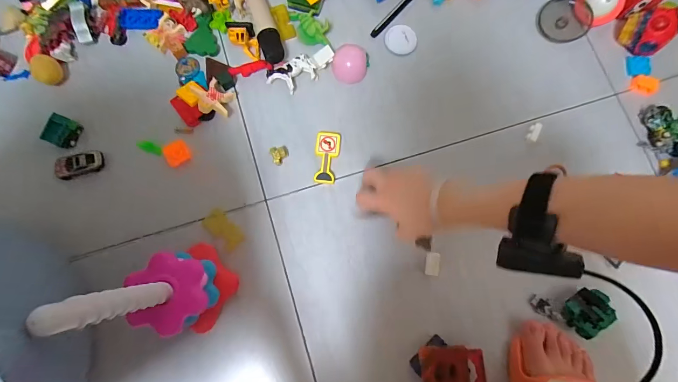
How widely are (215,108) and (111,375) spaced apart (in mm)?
386

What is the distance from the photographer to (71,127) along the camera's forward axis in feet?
1.636

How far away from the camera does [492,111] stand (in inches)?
20.76

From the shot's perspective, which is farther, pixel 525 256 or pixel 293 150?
pixel 293 150

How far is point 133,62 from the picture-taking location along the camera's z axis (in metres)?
0.527

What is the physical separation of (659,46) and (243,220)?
0.704 m

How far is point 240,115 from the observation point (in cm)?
51.7

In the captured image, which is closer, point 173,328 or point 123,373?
point 173,328

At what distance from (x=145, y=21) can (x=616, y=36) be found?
810 mm

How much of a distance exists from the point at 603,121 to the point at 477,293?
1.166 feet

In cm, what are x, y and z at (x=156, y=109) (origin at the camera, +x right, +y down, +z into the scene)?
(-29.1, -13.0, 51.2)

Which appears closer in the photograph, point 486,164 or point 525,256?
point 525,256

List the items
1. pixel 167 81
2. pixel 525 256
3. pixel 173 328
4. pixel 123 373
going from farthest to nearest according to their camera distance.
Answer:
pixel 167 81 > pixel 123 373 > pixel 173 328 > pixel 525 256

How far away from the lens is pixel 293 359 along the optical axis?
1.493ft

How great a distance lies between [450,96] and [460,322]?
1.145 feet

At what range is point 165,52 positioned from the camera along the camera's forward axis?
0.530 meters

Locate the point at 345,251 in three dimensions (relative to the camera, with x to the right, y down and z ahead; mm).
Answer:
(9, 90, 479)

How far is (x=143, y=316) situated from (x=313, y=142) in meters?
0.319

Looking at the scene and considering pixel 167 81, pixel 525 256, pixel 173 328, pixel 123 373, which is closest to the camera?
pixel 525 256

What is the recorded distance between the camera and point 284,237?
48.2 cm

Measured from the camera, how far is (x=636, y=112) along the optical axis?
531 millimetres

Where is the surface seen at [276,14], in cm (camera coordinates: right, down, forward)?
(-10.7, -30.0, 54.9)

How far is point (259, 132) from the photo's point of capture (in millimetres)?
511
